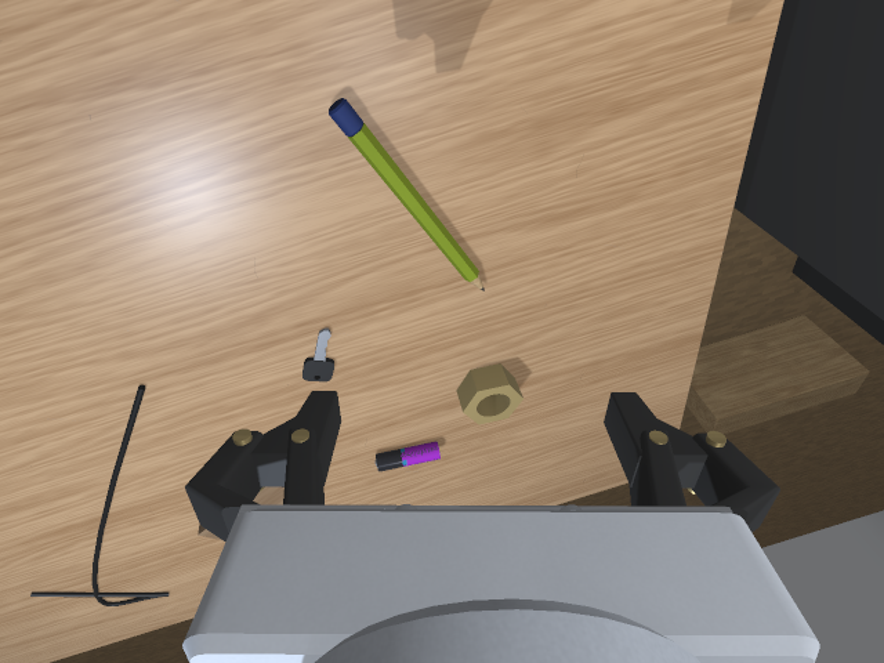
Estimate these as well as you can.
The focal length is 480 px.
The gripper needs to line up with the nut; what side-to-side move does that take? Round it.
Answer:
Right 0.02 m
Operator question: is the pencil on the right of the gripper?
[a] Yes
[b] No
Answer:
b
State the lateral offset of the battery with respect to the gripper tips.
[a] right 0.04 m
[b] left 0.04 m
Answer:
b
Distance of the key from the gripper fingertips?
[a] 0.05 m
[b] 0.09 m
[c] 0.17 m
Answer:
c
How far apart are the jaw tips and pixel x=212, y=159?
[a] 0.10 m
[b] 0.16 m
[c] 0.07 m
Answer:
b
